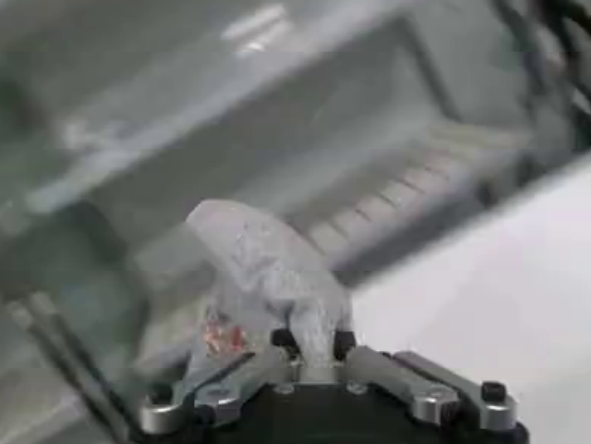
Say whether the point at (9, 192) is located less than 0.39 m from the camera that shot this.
no
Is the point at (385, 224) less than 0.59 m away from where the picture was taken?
no
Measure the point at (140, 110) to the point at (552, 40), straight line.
Just about 0.99 m.
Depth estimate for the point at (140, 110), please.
It's roughly 1.24 m from the lens.
